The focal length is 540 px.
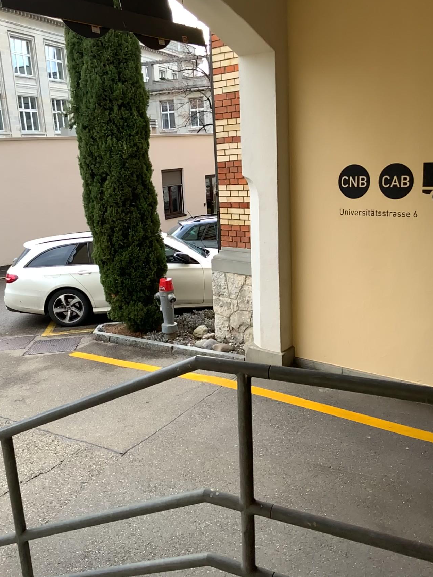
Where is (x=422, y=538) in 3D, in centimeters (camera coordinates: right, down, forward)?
(135, 163, 357)

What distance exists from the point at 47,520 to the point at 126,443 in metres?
1.04

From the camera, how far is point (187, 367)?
170 cm

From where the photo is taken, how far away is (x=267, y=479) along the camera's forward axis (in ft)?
13.5

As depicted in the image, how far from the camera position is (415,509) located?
12.2 ft

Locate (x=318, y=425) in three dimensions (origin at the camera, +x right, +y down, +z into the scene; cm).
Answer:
(91, 123, 488)

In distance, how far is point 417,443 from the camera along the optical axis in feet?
14.7

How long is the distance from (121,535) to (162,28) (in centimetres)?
375

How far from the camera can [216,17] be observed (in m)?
4.65

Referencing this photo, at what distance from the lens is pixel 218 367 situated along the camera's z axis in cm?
159

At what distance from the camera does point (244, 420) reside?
1.60m

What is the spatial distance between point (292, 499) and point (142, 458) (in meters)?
1.30

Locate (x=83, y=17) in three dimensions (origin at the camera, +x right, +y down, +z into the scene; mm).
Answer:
(-912, -1857, 3683)

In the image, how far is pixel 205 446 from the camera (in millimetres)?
4555

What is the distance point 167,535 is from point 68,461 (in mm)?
1403

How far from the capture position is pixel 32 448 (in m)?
4.82
